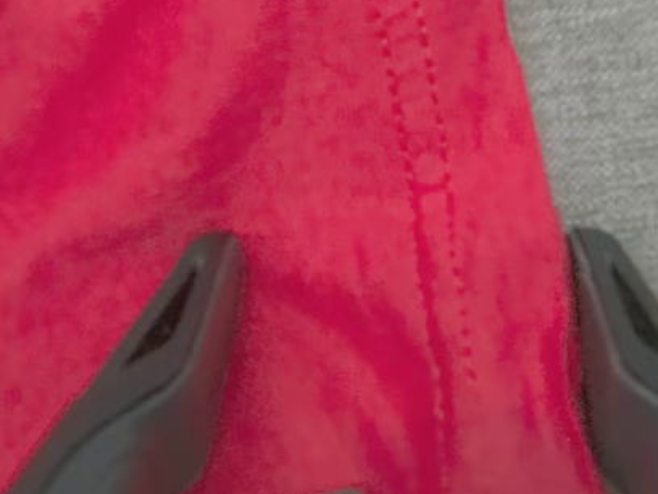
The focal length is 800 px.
d(point (521, 100), the stitched red hem at (389, 20))	20 millimetres
point (618, 125) ↔ point (423, 404) distance	41 millimetres
the stitched red hem at (389, 20) distance from lens	100 millimetres
point (29, 18) depth from viewpoint	113 millimetres
